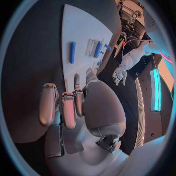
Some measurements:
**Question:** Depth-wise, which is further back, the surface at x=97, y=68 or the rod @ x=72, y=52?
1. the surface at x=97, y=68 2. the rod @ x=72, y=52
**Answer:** 1

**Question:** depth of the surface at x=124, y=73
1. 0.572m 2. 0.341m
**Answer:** 2

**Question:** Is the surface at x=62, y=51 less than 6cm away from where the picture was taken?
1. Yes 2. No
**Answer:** 2

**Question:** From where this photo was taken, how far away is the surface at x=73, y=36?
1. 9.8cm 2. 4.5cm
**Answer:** 1

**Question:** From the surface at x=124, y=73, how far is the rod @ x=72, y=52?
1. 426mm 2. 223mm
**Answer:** 1

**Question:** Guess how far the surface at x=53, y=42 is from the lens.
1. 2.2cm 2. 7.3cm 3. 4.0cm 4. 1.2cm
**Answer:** 2

